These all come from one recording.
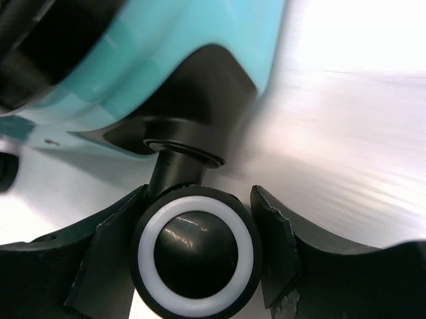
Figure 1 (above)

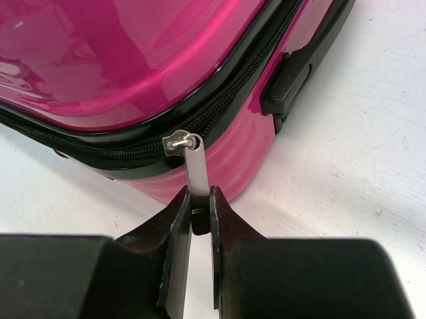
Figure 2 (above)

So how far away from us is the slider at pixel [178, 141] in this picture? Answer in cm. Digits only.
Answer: 12.3
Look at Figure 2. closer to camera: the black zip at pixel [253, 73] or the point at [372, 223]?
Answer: black zip at pixel [253, 73]
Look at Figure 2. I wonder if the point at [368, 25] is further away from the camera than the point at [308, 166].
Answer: yes
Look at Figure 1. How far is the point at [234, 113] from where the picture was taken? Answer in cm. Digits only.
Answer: 11.8
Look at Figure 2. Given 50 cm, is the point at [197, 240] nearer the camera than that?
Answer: yes
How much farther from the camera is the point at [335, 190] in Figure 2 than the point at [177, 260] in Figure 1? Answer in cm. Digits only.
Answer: 11.6
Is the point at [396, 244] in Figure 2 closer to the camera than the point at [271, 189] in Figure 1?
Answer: no
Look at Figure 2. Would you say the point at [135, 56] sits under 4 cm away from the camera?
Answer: no
